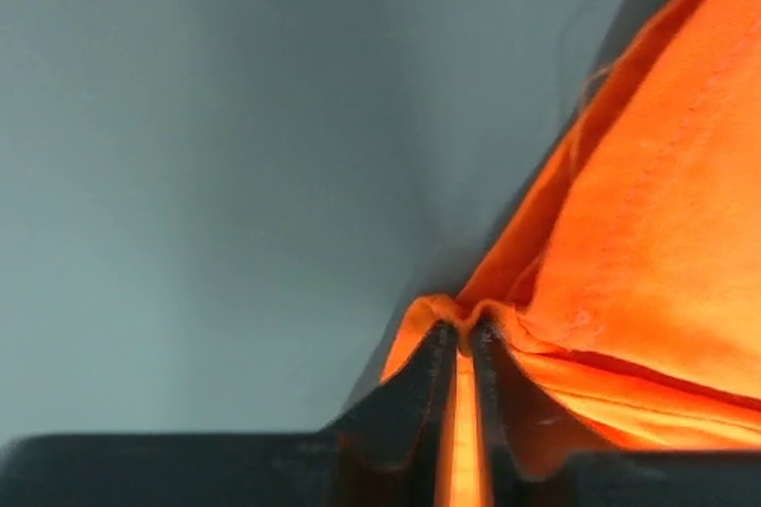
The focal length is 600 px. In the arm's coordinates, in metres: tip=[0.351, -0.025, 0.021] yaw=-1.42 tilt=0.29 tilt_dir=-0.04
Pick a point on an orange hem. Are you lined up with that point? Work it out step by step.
Orange hem: at (726, 195)
Going straight down, the gripper lands at: (463, 333)
Offset right in the picture ≈ 0.057 m
Offset up in the picture ≈ 0.038 m
Picture right, in the arm's axes = (cos(yaw), sin(yaw)) = (cos(-1.42), sin(-1.42)) = (0.150, -0.989)
Picture up, in the arm's axes = (-sin(yaw), cos(yaw)) = (0.989, 0.150)
Move = offset right * picture right + offset up * picture up = 0.057 * (0.150, -0.989) + 0.038 * (0.989, 0.150) = (0.046, -0.051) m
New position = tip + move = (0.351, -0.025) + (0.046, -0.051) = (0.397, -0.076) m
Length of the move = sqrt(0.046^2 + (-0.051)^2) = 0.069 m
Lined up (within 0.02 m)? 0.069 >= 0.02, so no
